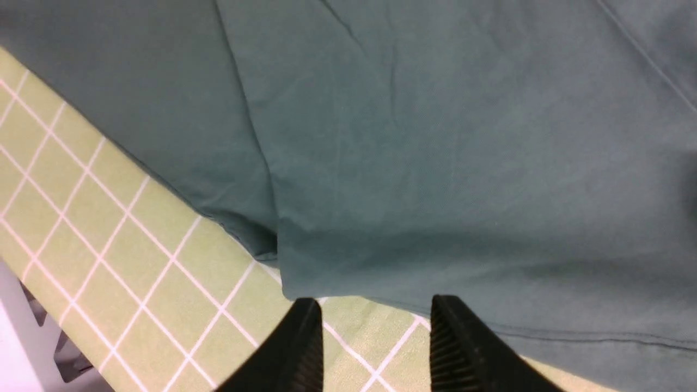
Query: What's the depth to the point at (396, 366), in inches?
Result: 10.3 in
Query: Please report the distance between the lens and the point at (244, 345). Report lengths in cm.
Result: 29.6 cm
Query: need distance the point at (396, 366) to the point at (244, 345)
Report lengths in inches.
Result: 3.7 in
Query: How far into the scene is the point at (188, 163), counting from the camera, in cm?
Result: 31.4 cm
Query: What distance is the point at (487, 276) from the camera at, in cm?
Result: 24.5 cm
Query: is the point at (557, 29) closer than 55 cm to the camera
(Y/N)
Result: Y
